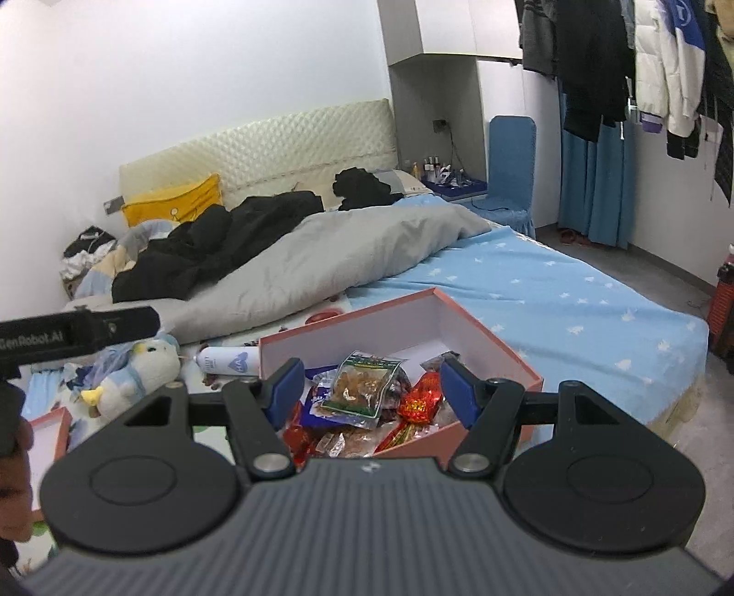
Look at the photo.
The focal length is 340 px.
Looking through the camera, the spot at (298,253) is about 1.0 meters away.
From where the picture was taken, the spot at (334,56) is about 1.9 meters away.
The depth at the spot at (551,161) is 2.1 meters.
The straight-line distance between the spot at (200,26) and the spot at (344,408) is 2.4 meters.
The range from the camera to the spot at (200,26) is 1.5 meters.
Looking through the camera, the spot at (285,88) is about 1.9 meters away.
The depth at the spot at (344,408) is 0.5 meters.
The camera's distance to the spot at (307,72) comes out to 1.9 meters.
